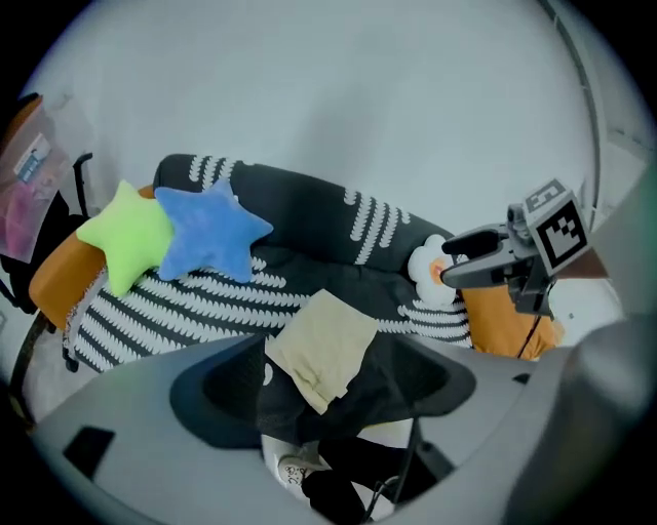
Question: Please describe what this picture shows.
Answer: The picture shows a wide-angle view of a sofa draped in black and white patterned fabric, with star-shaped and flower-shaped cushions on it, a pale cloth in front, and gripper equipment in view.

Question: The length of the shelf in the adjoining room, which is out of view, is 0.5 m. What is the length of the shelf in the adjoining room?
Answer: The shelf in the adjoining room is 0.5 m long.

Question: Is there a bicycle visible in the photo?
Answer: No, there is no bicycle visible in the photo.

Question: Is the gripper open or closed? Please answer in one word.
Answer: Open

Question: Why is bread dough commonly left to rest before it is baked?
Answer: Bread dough is left to rest so that the yeast can produce gas and make it rise.

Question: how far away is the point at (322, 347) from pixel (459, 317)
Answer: 682mm

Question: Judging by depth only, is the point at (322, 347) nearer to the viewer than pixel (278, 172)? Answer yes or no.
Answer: Yes

